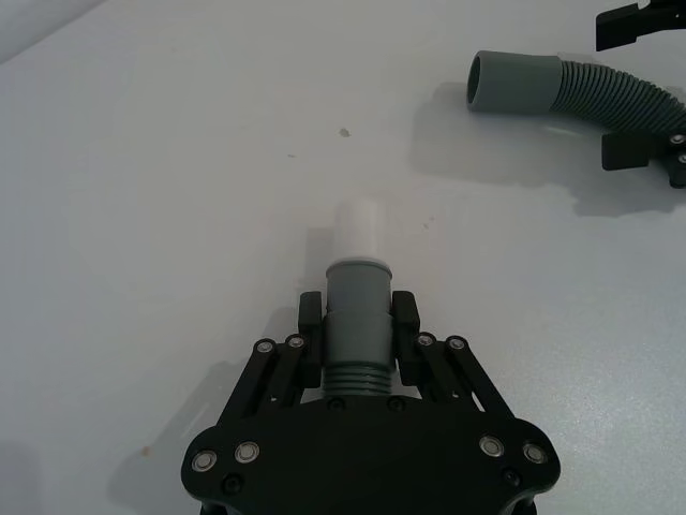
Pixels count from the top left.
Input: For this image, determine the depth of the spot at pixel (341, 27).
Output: ~24.0 centimetres.
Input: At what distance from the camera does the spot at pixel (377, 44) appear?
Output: ~23.5 centimetres.
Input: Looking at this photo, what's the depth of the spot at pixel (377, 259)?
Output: ~16.4 centimetres.
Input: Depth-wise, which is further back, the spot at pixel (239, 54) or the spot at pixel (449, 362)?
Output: The spot at pixel (239, 54).
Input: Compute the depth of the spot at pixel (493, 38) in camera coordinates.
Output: ~24.9 centimetres.
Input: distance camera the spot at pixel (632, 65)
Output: ~24.8 centimetres.
